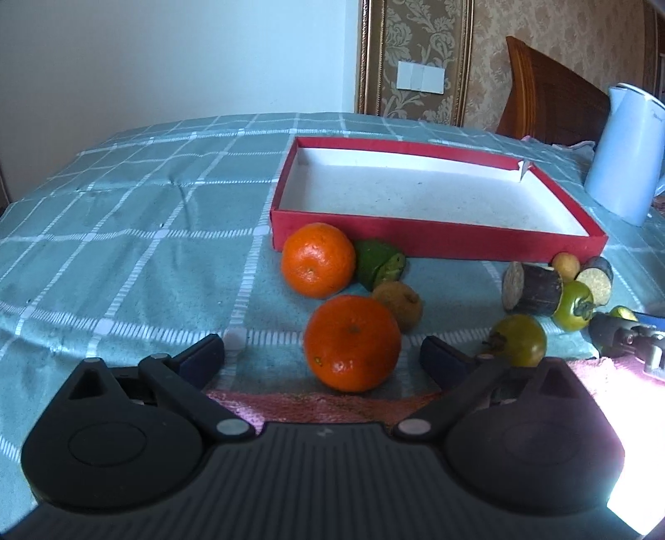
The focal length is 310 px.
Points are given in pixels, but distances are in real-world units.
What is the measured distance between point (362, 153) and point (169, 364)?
320mm

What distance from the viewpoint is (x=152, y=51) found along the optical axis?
0.618 metres

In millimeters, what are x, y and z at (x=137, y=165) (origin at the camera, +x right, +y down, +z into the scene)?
(-275, -144, 382)

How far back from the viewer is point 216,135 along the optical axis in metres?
0.482

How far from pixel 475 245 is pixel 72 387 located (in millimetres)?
242

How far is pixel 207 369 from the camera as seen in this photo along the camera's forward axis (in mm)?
119

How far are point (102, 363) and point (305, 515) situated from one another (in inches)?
3.23

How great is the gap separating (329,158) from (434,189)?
127mm

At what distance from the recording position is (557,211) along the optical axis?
28.5 centimetres

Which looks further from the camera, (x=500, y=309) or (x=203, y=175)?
(x=203, y=175)

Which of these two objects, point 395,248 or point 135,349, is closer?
point 135,349

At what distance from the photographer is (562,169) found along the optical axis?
48.2 cm

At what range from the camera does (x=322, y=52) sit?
755mm

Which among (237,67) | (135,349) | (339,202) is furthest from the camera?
(237,67)

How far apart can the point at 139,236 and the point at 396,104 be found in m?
0.835

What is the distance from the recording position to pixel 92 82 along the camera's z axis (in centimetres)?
59.4

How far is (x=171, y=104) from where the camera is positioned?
2.408 ft

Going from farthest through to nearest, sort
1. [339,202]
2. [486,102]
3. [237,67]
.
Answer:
[486,102]
[237,67]
[339,202]

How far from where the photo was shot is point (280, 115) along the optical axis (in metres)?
0.597

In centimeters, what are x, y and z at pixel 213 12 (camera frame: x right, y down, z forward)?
(-30.0, -68.6, 60.2)

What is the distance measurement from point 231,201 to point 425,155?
235 mm

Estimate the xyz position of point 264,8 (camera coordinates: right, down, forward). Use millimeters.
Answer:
(-164, -705, 635)

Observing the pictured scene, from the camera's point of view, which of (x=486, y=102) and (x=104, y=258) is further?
(x=486, y=102)
